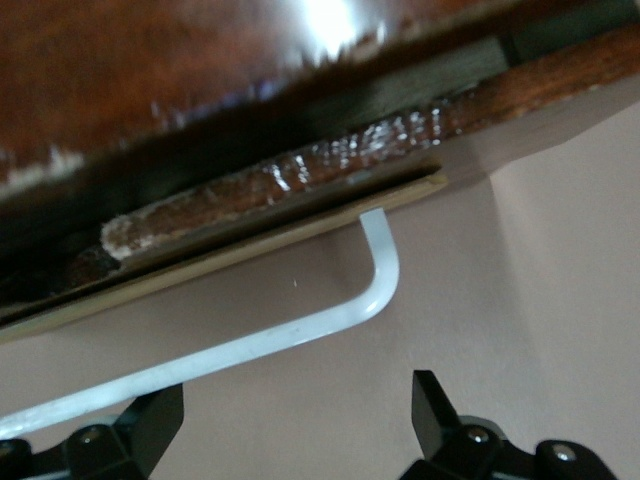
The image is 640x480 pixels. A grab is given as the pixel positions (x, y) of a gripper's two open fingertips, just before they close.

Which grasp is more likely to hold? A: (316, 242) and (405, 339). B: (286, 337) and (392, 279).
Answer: A

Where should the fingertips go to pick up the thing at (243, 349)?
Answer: [[284, 277], [345, 361]]

